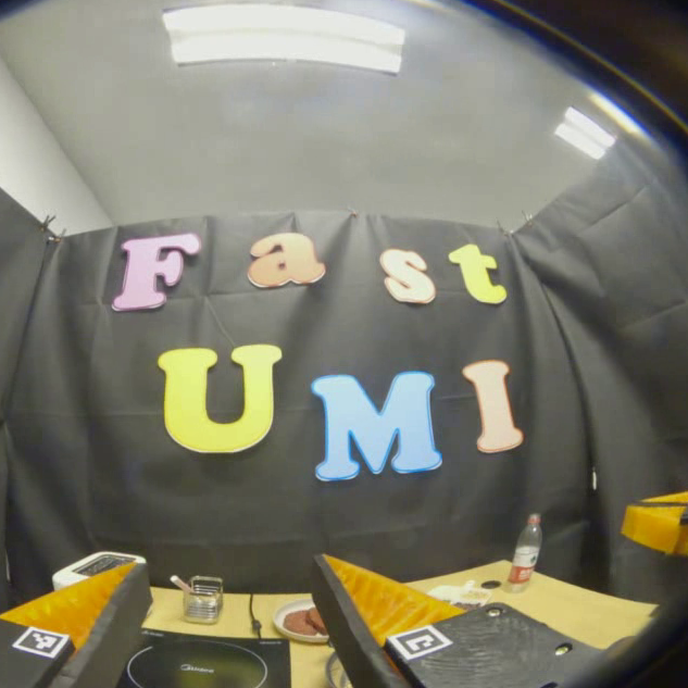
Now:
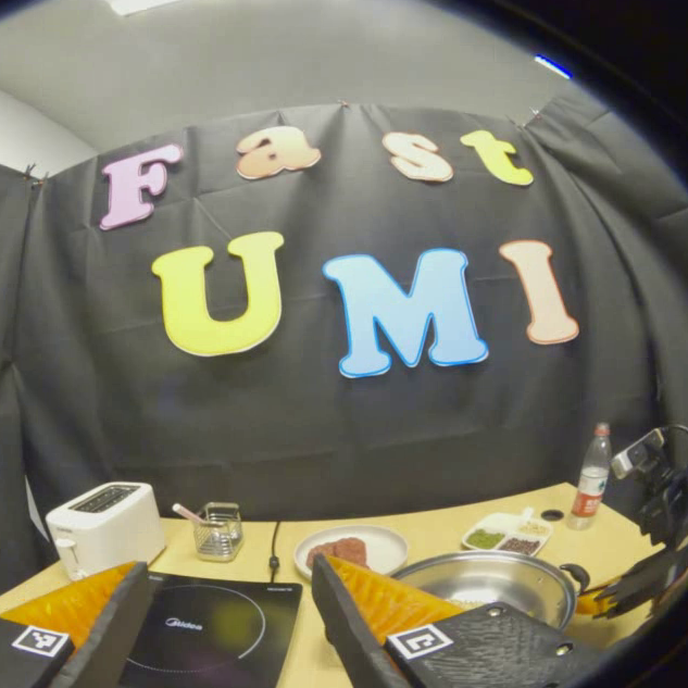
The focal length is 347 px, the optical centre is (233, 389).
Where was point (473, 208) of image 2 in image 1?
[447, 328]
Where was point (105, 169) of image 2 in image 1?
[125, 244]
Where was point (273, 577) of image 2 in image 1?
[259, 634]
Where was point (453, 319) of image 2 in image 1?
[415, 434]
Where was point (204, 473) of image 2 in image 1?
[187, 551]
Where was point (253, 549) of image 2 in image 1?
[233, 615]
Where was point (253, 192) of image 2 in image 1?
[260, 301]
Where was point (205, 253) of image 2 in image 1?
[210, 356]
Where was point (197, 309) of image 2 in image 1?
[196, 408]
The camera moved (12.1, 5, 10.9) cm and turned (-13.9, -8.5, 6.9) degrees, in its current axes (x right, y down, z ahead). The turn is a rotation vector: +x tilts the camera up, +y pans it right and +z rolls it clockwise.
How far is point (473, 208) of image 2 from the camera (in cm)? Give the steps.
Same point in image 1: (447, 328)
Lens distortion: too large to triangulate
Depth by eye: about 65.5 cm
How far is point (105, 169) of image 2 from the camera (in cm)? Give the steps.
Same point in image 1: (125, 244)
Lens distortion: too large to triangulate
Depth by eye: about 96.7 cm
